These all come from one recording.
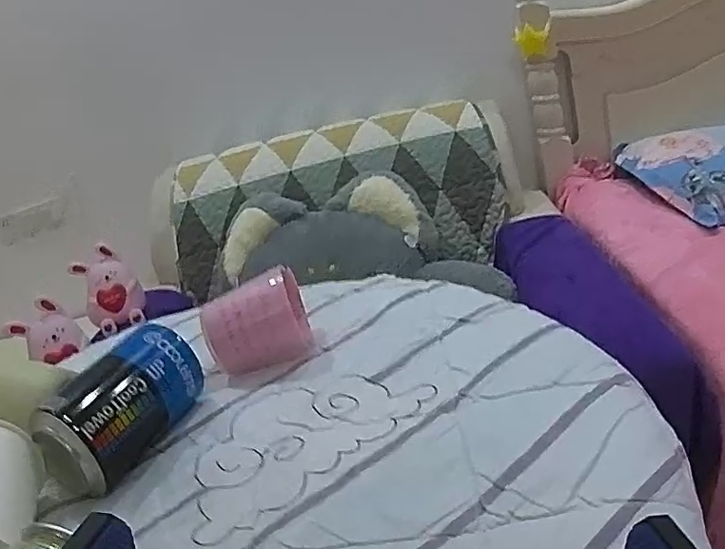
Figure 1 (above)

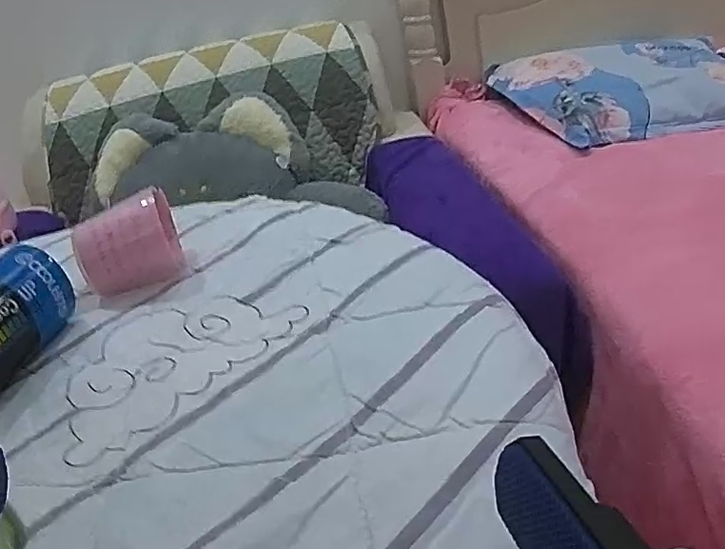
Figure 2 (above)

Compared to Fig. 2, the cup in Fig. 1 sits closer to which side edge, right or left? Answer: right
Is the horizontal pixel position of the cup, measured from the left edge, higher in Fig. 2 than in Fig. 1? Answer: no
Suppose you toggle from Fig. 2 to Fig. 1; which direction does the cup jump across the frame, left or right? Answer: right
